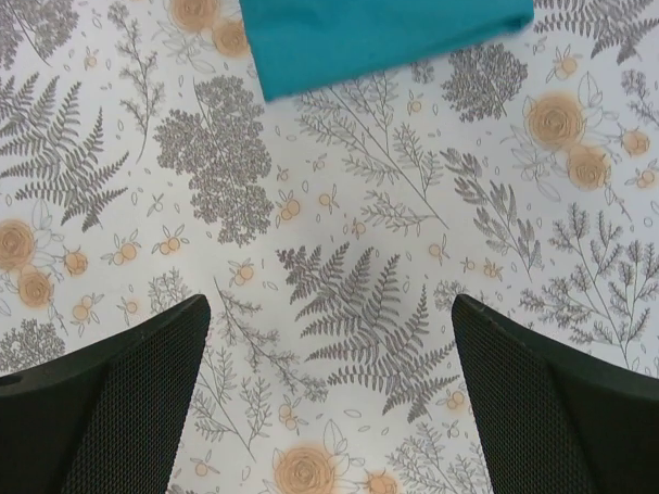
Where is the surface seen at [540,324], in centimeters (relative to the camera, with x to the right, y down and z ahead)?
(14.9, 5.5, 29.9)

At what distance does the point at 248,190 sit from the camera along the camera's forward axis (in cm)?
32.3

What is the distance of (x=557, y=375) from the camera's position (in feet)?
0.261

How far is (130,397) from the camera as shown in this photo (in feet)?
0.304

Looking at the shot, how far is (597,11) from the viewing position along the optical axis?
0.307m

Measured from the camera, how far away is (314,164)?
0.320 metres

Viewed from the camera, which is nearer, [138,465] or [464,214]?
[138,465]

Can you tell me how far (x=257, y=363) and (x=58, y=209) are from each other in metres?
0.200

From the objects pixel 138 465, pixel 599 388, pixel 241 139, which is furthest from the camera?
pixel 241 139

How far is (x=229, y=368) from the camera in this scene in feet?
1.039

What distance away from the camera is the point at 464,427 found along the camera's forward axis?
0.300 meters

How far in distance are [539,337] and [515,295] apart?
0.703 ft

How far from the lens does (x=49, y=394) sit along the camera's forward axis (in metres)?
0.067

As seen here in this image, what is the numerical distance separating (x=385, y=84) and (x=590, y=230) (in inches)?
7.15

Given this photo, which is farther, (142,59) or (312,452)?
(142,59)

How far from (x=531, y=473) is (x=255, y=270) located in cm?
25.2

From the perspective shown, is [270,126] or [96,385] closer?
[96,385]

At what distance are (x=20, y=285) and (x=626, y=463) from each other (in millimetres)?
397

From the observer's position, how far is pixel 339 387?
1.014 feet

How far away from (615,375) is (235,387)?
27.8cm

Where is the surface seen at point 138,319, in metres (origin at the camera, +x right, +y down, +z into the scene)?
(-0.146, 0.056, 0.325)

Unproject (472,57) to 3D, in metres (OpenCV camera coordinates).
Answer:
(0.106, -0.141, 0.314)

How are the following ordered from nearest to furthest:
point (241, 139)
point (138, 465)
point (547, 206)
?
point (138, 465) → point (547, 206) → point (241, 139)
